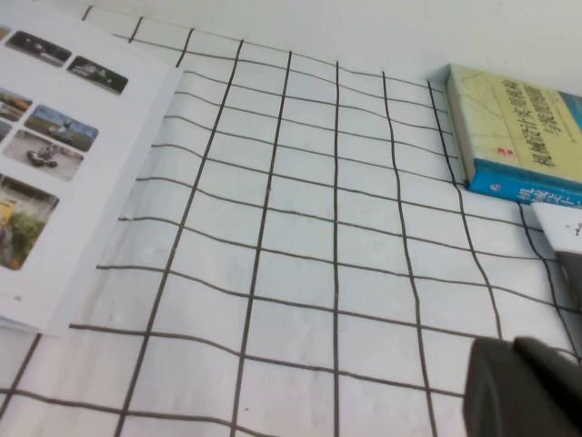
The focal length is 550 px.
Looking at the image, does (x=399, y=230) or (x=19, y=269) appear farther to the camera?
(x=399, y=230)

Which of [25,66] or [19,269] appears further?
[25,66]

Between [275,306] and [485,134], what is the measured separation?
10.12 inches

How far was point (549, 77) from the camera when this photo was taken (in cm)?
55.1

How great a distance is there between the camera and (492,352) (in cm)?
10.6

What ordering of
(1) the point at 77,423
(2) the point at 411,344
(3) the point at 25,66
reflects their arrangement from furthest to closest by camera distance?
(3) the point at 25,66 > (2) the point at 411,344 > (1) the point at 77,423

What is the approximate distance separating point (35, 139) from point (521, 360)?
327 millimetres

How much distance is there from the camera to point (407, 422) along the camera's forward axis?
27.2 cm

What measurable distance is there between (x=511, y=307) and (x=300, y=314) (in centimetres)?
14.4

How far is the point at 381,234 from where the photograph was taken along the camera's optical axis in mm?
368

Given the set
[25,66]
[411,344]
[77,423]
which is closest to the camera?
[77,423]

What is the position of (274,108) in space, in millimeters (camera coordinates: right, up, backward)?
(-7, 96, -451)

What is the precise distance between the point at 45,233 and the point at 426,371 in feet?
0.73

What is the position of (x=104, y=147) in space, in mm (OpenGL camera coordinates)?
(-120, 52, -370)

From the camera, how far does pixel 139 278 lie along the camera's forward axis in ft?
0.96

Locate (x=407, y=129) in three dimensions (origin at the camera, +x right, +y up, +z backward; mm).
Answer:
(108, 83, -476)

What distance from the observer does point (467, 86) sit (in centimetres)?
51.1

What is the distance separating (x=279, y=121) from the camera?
43.9cm

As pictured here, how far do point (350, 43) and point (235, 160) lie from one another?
0.22m

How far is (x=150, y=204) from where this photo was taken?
13.21 inches

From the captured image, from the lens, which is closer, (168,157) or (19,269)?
(19,269)

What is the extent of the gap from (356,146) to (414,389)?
21.3 cm

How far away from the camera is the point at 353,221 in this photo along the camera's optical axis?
37.0 centimetres
